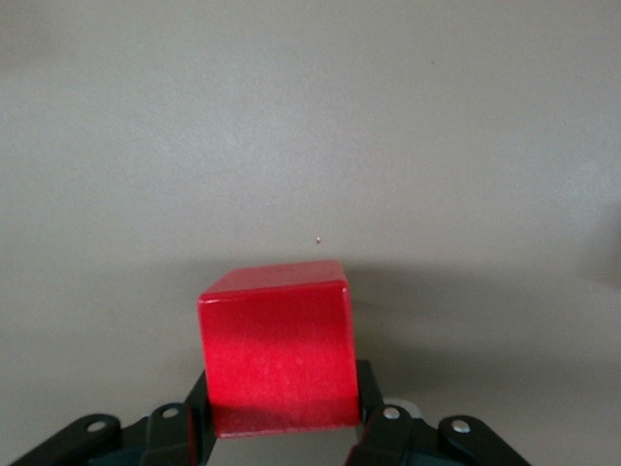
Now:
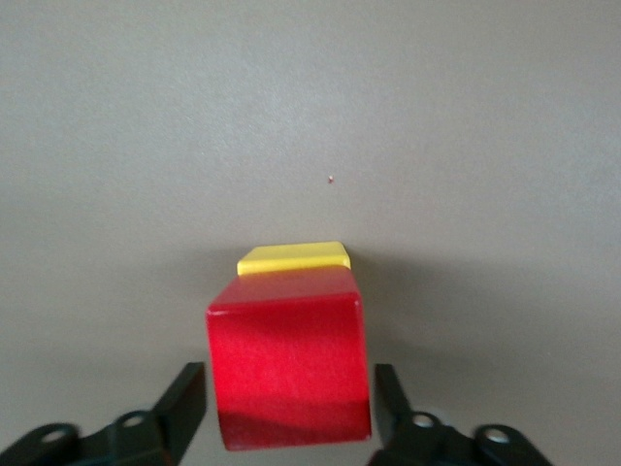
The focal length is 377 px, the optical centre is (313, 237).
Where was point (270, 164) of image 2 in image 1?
[263, 230]
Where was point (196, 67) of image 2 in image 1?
[193, 149]
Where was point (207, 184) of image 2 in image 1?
[208, 252]
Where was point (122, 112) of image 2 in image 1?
[128, 191]
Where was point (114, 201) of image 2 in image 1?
[124, 271]
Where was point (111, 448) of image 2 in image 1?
on the gripper
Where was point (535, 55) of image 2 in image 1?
[487, 124]
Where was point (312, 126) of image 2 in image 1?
[299, 195]
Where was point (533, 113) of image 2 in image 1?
[490, 173]
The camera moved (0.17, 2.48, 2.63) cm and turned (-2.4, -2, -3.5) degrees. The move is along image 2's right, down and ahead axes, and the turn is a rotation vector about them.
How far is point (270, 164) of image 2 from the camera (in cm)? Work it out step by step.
Match in image 1: (263, 230)
Lens distortion: small
With the camera's turn undone = (263, 230) rotated by (2.4, 2, 3.5) degrees = (277, 212)
Parallax in y = 212 - 164 = 48 px
Pixels from centre = 212 - 237 = -25 px
Depth = (focal length * move down - pixels from centre * move ahead) / parallax = (377 * 2.48 - (-25) * 2.63) / 48 = (934.96 - (-65.75)) / 48 = 1000.71 / 48 = 20.8 cm
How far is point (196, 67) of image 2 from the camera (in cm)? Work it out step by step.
Match in image 1: (193, 149)
Lens distortion: small
With the camera's turn undone = (193, 149) rotated by (2.4, 2, 3.5) degrees = (212, 126)
Parallax in y = 126 - 67 = 59 px
Pixels from centre = 126 - 237 = -111 px
Depth = (focal length * move down - pixels from centre * move ahead) / parallax = (377 * 2.48 - (-111) * 2.63) / 59 = (934.96 - (-291.93)) / 59 = 1226.89 / 59 = 20.8 cm
